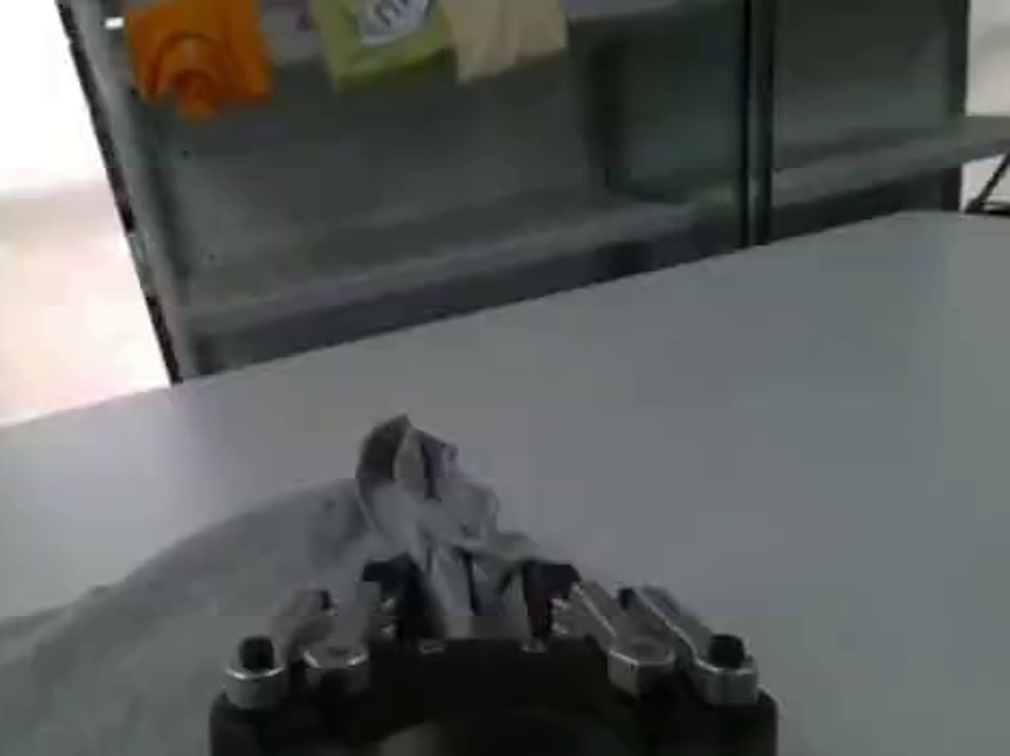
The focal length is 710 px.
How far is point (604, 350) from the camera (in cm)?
51.0
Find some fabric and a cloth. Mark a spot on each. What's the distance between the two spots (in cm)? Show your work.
Fabric: at (197, 46), depth ≈ 96.1 cm
Cloth: at (507, 35), depth ≈ 107.4 cm
Difference across the image ≈ 44.1 cm
Depth difference = 107.4 - 96.1 = 11.3 cm
Distance = √(difference across the image² + depth difference²) = √(44.1² + 11.3²) = 45.5 cm
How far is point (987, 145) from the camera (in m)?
1.41
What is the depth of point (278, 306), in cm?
111.3
